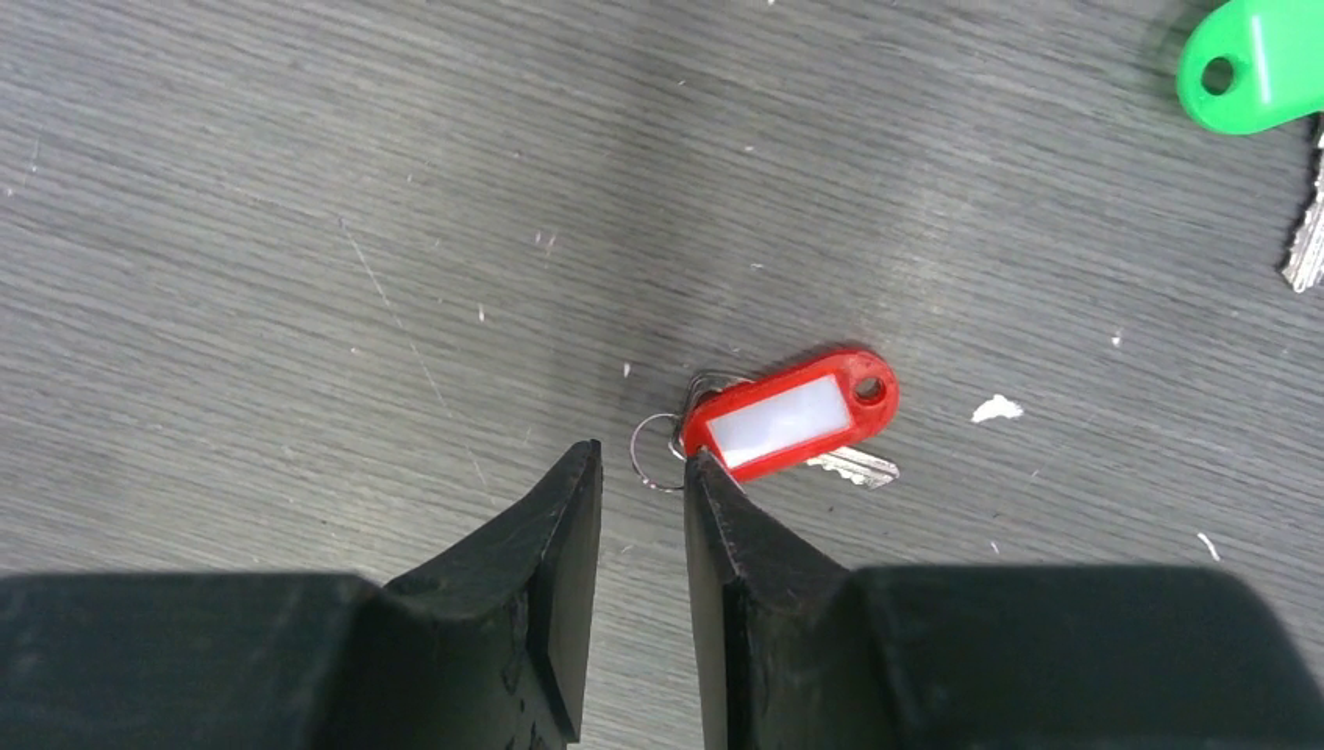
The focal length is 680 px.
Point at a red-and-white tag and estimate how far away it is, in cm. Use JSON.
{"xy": [801, 413], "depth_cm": 14.7}
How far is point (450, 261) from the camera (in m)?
0.146
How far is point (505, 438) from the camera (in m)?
0.162
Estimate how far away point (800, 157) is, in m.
0.132
